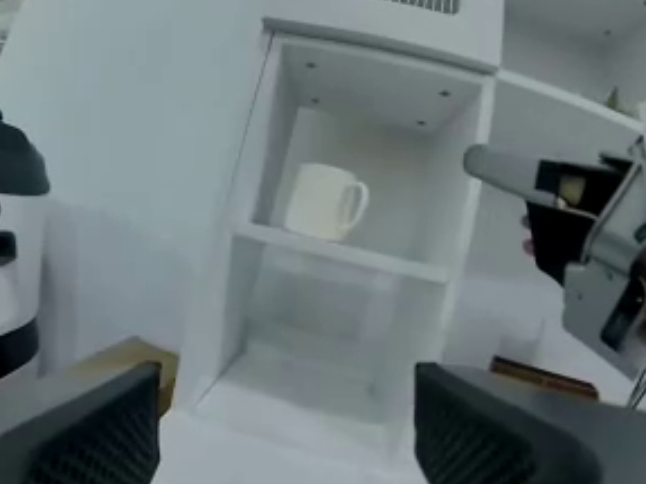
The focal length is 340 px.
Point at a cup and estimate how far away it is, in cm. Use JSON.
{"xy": [332, 201], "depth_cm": 42.0}
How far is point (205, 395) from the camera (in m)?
0.43
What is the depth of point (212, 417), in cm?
38.4
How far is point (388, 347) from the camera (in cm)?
54.0
